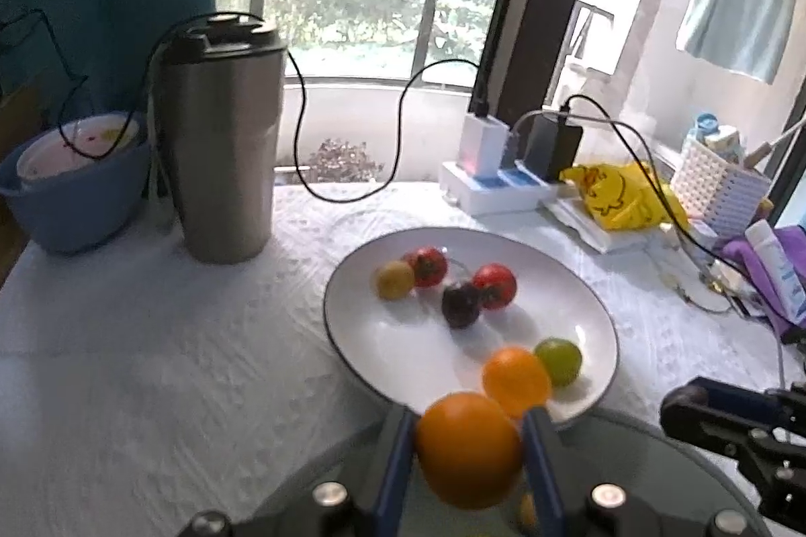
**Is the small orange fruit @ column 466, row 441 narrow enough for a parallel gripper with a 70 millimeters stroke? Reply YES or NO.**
YES

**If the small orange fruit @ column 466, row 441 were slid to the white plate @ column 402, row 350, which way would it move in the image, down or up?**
up

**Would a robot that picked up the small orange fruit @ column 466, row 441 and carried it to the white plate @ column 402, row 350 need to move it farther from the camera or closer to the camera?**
farther

